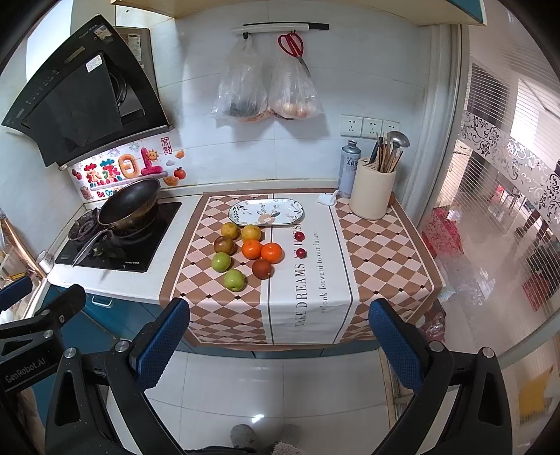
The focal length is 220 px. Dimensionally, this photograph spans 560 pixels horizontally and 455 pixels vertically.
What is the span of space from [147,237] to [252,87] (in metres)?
0.678

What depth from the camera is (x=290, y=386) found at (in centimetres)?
99.6

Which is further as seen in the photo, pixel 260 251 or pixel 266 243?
pixel 266 243

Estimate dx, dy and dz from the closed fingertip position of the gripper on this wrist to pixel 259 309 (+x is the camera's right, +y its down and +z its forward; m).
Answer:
(-0.054, 0.159, 0.435)

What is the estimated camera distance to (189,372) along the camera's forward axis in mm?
1038

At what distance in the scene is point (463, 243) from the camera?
1.883 ft

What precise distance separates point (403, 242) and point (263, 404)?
106.6 centimetres

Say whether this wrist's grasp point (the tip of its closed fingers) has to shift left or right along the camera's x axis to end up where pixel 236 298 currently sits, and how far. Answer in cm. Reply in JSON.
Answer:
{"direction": "left", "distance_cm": 11.5}

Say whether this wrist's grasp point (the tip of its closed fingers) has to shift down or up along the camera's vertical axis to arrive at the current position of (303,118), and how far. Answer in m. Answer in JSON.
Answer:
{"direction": "up", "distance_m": 0.445}

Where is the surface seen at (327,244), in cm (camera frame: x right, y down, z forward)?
(16.2, 2.1, 69.8)

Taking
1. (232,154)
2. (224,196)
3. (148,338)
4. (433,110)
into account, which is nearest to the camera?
(148,338)

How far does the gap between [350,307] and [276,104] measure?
0.691 metres

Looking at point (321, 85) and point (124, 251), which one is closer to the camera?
point (321, 85)

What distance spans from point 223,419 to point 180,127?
1460 mm

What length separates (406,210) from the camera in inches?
33.99

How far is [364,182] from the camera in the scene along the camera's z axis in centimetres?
70.6

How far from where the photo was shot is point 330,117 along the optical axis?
2.389 feet

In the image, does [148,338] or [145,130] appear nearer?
[148,338]

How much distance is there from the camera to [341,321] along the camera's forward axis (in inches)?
24.22

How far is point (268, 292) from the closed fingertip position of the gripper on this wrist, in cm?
46.4

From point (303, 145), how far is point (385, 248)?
1.678 feet

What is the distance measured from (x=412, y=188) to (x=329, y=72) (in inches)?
23.08

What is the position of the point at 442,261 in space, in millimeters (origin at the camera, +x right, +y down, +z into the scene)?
(672, 95, 695)

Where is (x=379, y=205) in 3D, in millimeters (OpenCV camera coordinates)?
(374, -119, 732)

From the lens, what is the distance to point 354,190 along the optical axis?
2.555ft

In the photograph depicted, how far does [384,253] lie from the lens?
0.657 meters

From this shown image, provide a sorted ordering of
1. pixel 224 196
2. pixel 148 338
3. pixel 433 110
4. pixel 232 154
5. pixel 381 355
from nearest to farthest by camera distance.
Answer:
pixel 148 338 → pixel 433 110 → pixel 232 154 → pixel 224 196 → pixel 381 355
